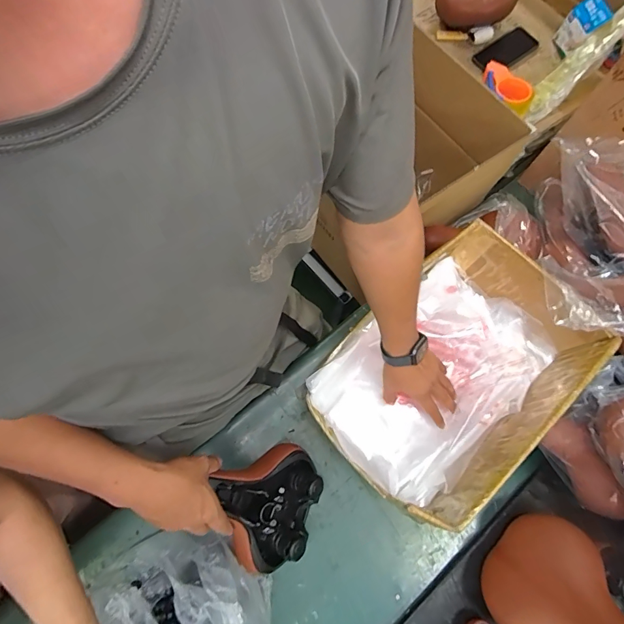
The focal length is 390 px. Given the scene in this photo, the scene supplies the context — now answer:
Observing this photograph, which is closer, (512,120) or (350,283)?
(512,120)

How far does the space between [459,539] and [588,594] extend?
195 mm

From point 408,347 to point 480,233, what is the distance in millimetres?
237

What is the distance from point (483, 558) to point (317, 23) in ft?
2.620

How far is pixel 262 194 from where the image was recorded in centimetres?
24.2

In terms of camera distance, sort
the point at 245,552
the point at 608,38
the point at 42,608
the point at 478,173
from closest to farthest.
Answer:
the point at 42,608 → the point at 245,552 → the point at 478,173 → the point at 608,38

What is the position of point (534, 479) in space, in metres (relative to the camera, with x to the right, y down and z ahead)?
(0.420, 0.316, 0.728)

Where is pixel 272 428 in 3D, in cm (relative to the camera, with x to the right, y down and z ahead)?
(-7.5, 22.2, 74.1)

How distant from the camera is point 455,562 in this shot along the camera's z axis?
67.8 cm

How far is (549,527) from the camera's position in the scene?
0.615 meters

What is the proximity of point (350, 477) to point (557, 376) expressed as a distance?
1.374 feet

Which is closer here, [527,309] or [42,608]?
[42,608]

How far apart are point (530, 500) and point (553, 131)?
803 millimetres

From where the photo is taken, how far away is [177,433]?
545mm

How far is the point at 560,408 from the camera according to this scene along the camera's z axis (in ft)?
1.828

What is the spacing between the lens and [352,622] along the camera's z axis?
0.661m

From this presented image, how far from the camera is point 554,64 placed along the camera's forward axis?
945mm

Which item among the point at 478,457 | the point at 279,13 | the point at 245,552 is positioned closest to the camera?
the point at 279,13

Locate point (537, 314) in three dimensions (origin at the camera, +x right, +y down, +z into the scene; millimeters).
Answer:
(408, 4, 694)

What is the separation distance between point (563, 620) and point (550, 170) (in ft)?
2.660

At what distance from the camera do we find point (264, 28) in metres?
0.185

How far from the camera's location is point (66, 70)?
0.475 feet

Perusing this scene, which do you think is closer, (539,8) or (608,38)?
(608,38)
